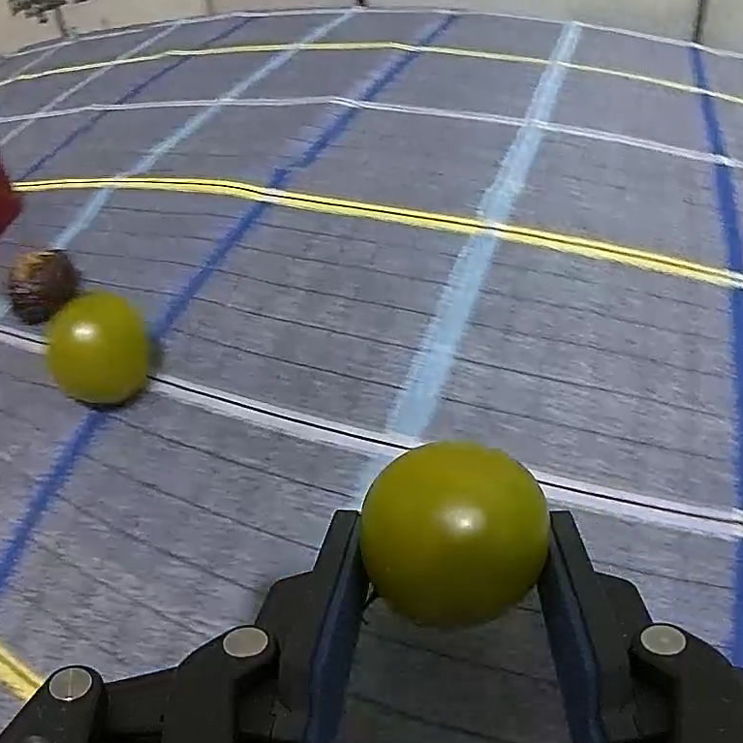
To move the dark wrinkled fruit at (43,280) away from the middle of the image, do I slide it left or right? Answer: left
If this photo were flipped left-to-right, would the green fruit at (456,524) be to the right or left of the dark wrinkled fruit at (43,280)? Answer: left
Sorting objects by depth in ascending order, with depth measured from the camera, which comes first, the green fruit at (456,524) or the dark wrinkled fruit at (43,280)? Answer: the green fruit
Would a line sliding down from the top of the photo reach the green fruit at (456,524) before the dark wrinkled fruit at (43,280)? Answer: no
